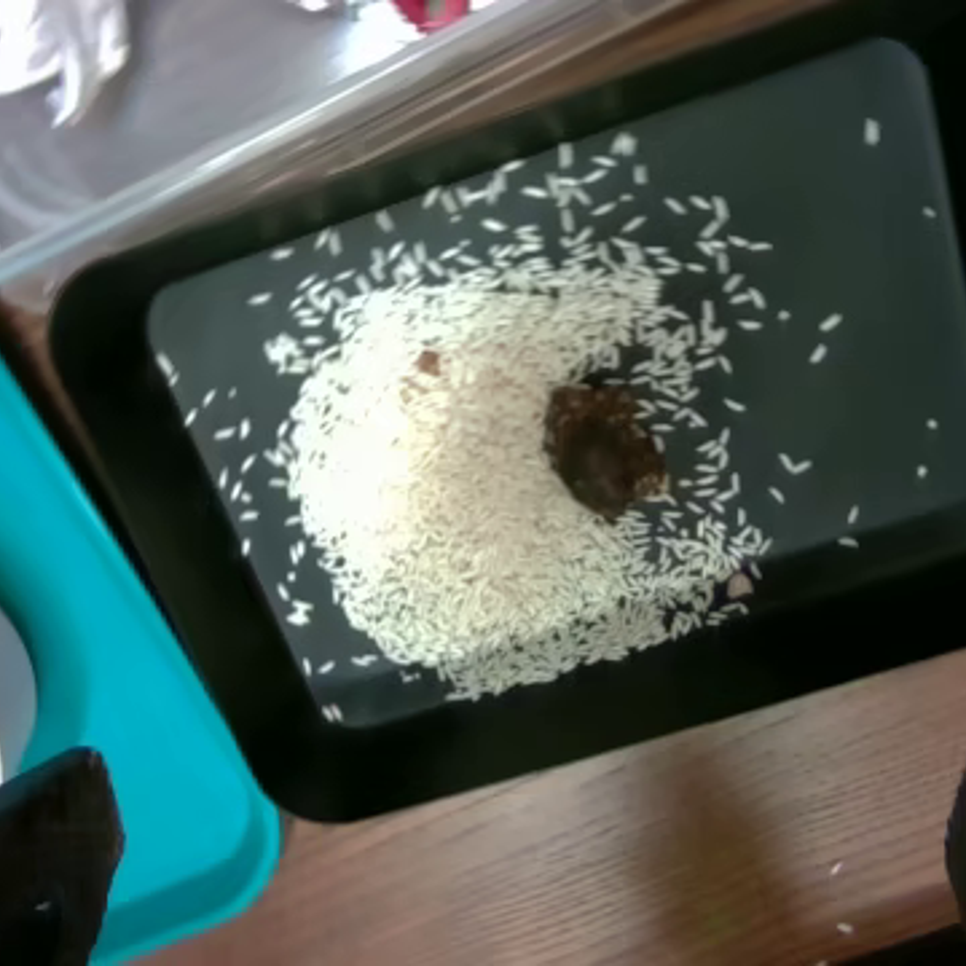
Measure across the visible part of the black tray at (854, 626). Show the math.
Real span ≈ 19.3 cm
Edge pixels: (518, 120), (717, 718)
Apparent span = √((717 − 518)² + (718 − 120)²) = 630 px
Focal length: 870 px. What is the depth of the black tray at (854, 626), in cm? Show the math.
Depth = focal length × real span / apparent span = 870 × 19.3 / 630 = 26.7 cm
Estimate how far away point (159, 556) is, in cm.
26.4
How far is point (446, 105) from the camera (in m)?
0.25
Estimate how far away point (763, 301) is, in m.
0.27
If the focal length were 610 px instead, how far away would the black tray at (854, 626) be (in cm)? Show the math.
Depth = focal length × real span / apparent span = 610 × 19.3 / 630 = 18.7 cm
